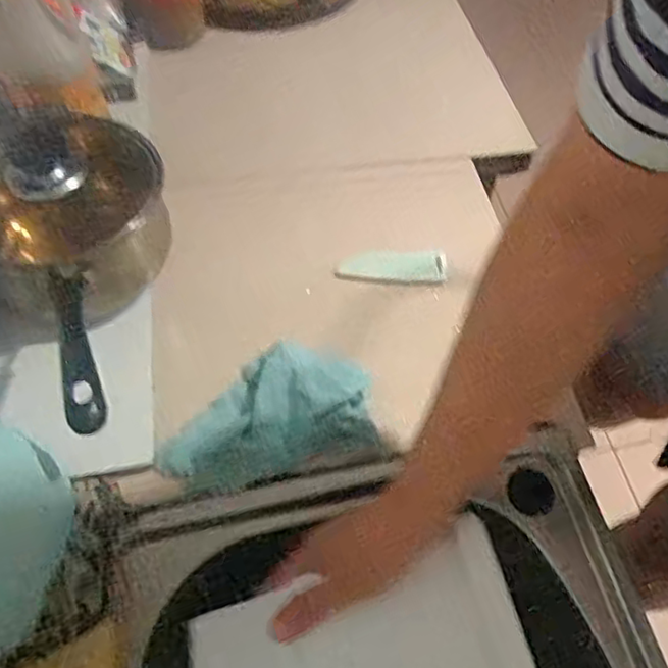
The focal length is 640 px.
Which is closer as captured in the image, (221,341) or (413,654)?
(413,654)

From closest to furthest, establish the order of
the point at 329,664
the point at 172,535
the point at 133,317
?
1. the point at 329,664
2. the point at 172,535
3. the point at 133,317

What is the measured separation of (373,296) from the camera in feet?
2.078

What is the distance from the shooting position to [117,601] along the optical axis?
1.562ft

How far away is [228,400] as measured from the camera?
55.7 centimetres

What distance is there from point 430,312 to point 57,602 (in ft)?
1.287

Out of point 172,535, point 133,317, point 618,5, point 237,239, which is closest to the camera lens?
point 618,5

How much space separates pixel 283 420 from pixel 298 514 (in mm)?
73

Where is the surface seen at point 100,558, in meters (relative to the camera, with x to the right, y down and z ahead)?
(-0.163, 0.155, 0.488)

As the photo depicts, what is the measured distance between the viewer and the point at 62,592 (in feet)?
1.533

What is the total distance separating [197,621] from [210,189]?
1.369ft

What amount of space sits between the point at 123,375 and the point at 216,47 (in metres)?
0.493

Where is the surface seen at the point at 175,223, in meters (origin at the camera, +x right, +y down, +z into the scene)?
(-0.164, -0.118, 0.680)

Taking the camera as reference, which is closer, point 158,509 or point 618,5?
point 618,5

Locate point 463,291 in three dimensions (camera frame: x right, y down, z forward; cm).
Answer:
(13.4, -4.5, 64.8)

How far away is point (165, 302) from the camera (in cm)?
69.4

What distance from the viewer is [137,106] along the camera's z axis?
764 millimetres

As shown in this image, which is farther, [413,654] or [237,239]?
[237,239]

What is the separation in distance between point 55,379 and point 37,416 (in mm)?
33

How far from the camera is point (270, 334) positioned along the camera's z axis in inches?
28.96

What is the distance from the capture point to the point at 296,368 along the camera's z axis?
540mm

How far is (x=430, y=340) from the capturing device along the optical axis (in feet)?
2.210

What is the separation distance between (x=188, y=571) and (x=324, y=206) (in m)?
0.412
